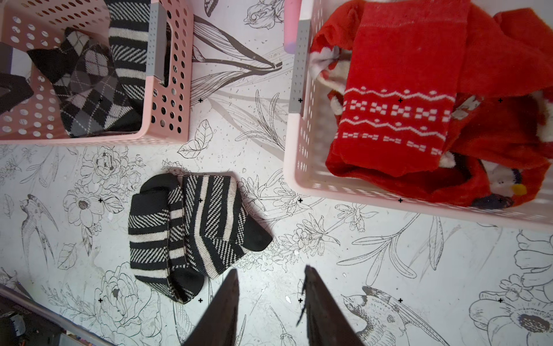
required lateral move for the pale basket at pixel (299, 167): right
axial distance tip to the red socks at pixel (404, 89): 103 mm
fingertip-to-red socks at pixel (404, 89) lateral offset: right: 105 mm
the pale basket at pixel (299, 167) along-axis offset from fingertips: 101 mm
